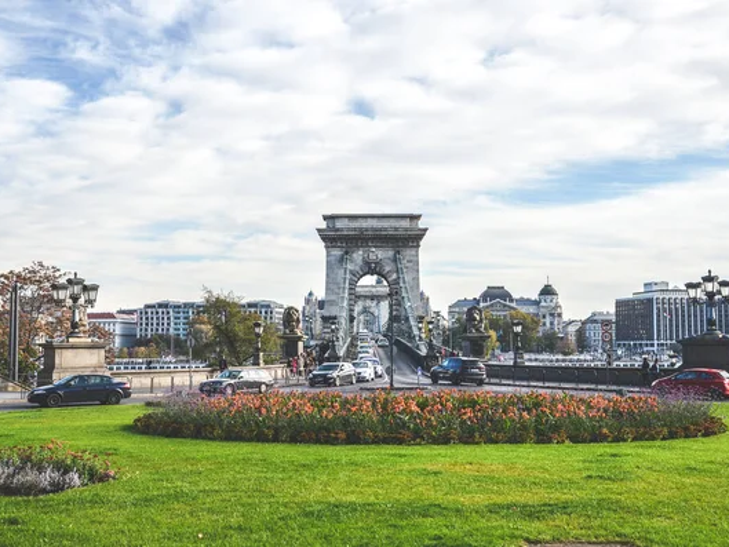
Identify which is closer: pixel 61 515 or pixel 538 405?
pixel 61 515

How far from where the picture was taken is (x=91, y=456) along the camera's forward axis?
12559mm

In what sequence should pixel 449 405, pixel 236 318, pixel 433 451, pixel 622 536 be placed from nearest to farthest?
1. pixel 622 536
2. pixel 433 451
3. pixel 449 405
4. pixel 236 318

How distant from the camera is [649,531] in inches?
344

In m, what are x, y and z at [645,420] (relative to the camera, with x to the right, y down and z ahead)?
(5.49, 2.88, 16.86)

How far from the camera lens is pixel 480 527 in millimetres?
8926

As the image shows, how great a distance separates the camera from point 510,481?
11.4 metres

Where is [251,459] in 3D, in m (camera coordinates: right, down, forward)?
(-1.80, 2.96, 13.85)

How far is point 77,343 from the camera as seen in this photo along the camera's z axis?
3419 cm

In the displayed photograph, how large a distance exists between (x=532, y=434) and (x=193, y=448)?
622 centimetres

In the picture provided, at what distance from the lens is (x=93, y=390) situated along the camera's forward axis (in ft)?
97.3

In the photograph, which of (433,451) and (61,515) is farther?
(433,451)

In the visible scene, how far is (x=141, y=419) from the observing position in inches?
760

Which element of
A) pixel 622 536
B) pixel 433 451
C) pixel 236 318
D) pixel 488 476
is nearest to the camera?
pixel 622 536

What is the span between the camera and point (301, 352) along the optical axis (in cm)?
5811

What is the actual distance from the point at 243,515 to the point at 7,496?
10.9 feet

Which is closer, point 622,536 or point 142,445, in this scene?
point 622,536

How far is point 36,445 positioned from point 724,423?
13619 millimetres

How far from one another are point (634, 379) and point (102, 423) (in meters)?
26.5

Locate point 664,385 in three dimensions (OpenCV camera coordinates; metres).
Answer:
(10.27, 3.82, 29.49)

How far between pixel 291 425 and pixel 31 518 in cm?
761

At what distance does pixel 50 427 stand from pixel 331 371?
24.0m

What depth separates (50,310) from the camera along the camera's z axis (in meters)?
58.1
